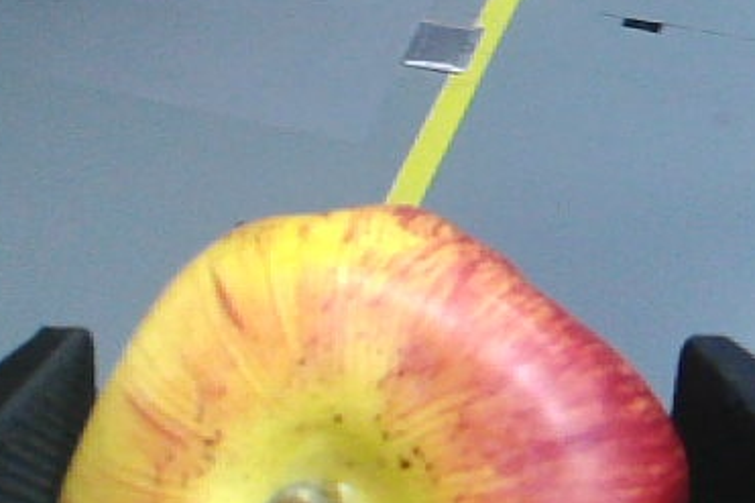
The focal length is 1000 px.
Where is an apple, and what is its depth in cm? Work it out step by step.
Position in the image: (363, 459)
Opposite edges: (82, 439), (676, 439)
Size in the image = 676 − 82 = 594 px
Real size ≈ 6.8 cm
Distance from the camera = focal length × real size ÷ size in the image = 1000 × 6.8 ÷ 594 = 11.4 cm
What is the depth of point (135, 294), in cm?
153.4
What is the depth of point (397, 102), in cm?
169.4
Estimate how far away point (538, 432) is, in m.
0.11
